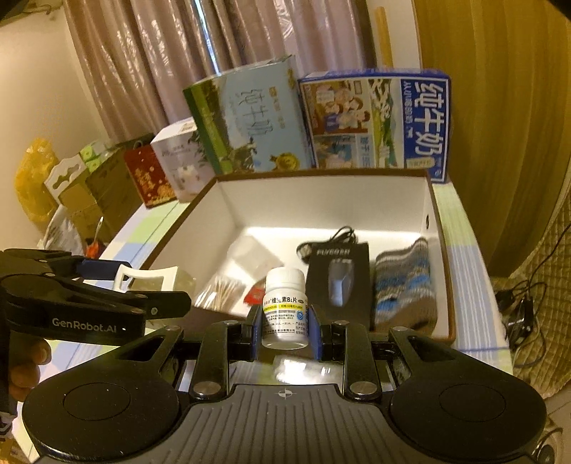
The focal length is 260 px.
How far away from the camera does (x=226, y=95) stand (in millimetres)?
424

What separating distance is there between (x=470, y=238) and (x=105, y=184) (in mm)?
1428

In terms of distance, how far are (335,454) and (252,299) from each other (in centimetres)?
32.7

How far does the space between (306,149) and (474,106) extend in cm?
40.4

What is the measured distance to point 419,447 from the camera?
3.6 cm

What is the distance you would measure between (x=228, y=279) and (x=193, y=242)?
0.08m

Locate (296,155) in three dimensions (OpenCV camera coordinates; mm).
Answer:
(24, -178, 499)

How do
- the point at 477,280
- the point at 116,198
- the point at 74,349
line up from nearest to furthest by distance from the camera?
the point at 477,280
the point at 74,349
the point at 116,198

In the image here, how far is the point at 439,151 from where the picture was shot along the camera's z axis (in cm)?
42.8

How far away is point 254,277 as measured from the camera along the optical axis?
41.2 centimetres

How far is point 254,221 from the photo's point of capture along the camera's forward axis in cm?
48.8

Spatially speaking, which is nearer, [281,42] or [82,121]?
[281,42]

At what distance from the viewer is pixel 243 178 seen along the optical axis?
16.72 inches

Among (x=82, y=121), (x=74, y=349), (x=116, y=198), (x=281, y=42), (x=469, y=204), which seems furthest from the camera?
(x=82, y=121)

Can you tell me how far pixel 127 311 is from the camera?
0.11 m

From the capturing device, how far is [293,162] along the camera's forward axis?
512 mm

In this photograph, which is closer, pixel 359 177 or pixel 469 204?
pixel 359 177

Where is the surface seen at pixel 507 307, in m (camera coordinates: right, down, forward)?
(0.579, 0.157, 0.498)

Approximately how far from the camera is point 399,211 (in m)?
0.38

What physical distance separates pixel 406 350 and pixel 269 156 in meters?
0.49

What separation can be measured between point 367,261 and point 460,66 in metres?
0.48

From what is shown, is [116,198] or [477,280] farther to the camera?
[116,198]

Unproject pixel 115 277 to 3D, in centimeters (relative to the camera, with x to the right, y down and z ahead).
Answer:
(-15.6, 2.8, 21.2)
